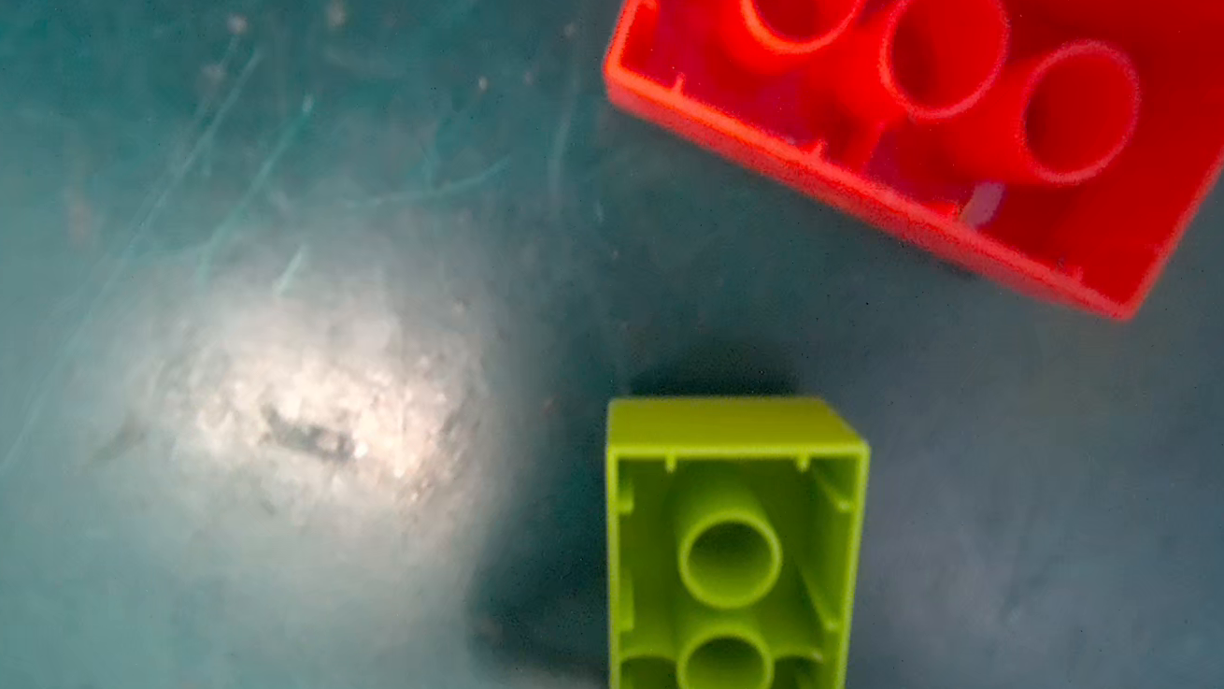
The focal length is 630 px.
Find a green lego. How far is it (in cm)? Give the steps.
Position in the image: (734, 479)
Opposite edges: (610, 635), (847, 635)
Size in the image = 847 - 610 = 237 px
Actual size ≈ 3.1 cm
Distance = focal length · actual size / size in the image = 630 · 3.1 / 237 = 8.2 cm
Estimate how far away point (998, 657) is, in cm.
11.0
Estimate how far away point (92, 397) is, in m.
0.10
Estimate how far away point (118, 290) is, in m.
0.10
